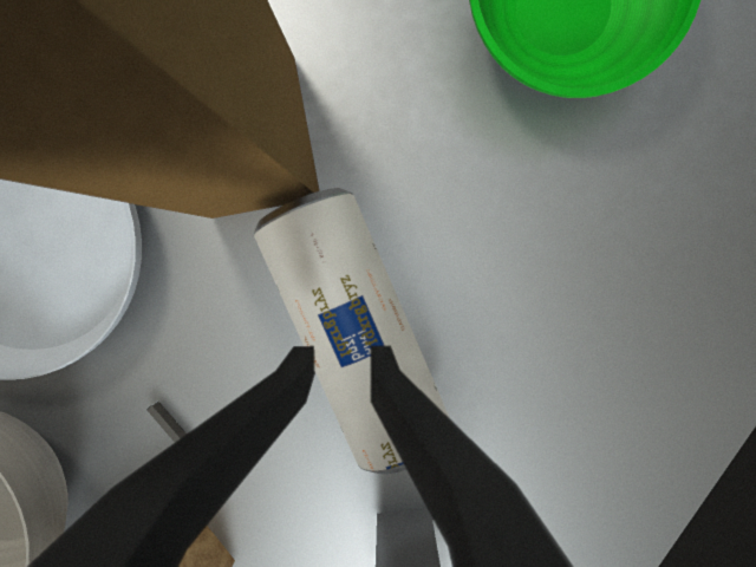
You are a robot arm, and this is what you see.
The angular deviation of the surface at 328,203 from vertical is 54 degrees.
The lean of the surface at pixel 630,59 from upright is 48 degrees.
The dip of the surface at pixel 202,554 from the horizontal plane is 90 degrees.
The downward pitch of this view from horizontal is 85 degrees.
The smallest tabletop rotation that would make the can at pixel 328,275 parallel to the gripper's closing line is 66 degrees.
